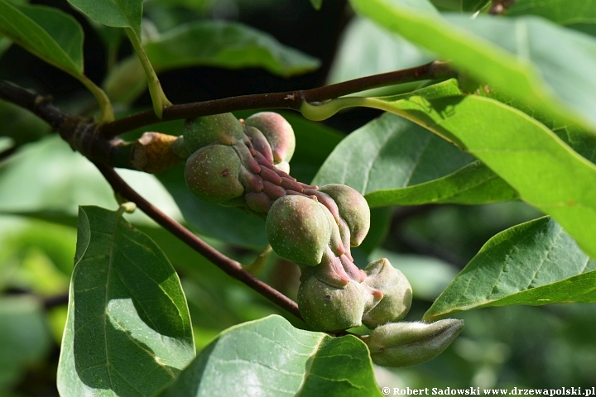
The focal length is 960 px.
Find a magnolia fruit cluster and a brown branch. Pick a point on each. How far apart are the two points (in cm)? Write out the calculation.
Magnolia fruit cluster: pixel (308, 231), depth ≈ 17.4 cm
Brown branch: pixel (278, 98), depth ≈ 17.7 cm
Gap across the image ≈ 2.5 cm
Depth gap = 17.7 - 17.4 = 0.3 cm
Distance = √(gap across the image² + depth gap²) = √(2.5² + 0.3²) = 2.5 cm
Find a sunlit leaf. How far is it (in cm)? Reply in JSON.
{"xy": [409, 167], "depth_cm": 24.5}
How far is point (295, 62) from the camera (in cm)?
30.7
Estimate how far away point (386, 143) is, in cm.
24.8
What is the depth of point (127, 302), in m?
0.195
